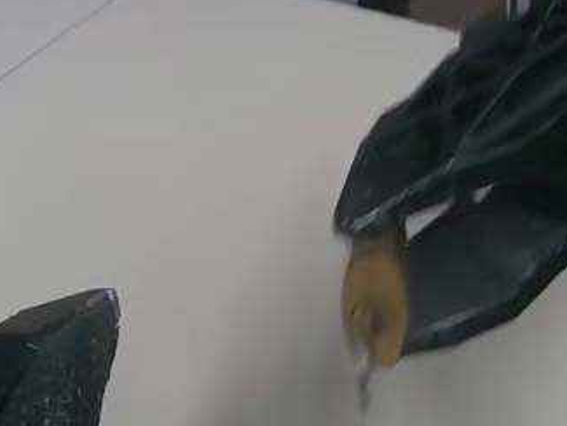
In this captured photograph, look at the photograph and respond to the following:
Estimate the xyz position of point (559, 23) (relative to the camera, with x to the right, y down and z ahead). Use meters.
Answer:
(0.052, -0.036, 0.129)

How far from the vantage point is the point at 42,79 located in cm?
42.4

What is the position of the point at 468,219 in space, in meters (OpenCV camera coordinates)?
(0.037, 0.001, 0.139)

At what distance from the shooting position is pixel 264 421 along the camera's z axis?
0.242m

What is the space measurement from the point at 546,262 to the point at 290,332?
160 millimetres

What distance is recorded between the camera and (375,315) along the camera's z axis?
0.112 m

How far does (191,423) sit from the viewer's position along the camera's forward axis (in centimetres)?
23.7

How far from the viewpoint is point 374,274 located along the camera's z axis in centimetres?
10.8

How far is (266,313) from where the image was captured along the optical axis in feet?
0.931

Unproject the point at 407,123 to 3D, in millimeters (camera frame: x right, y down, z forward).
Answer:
(20, -14, 112)

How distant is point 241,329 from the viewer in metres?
0.275

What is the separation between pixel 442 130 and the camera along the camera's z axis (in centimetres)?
11.0

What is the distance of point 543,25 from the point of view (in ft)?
0.432
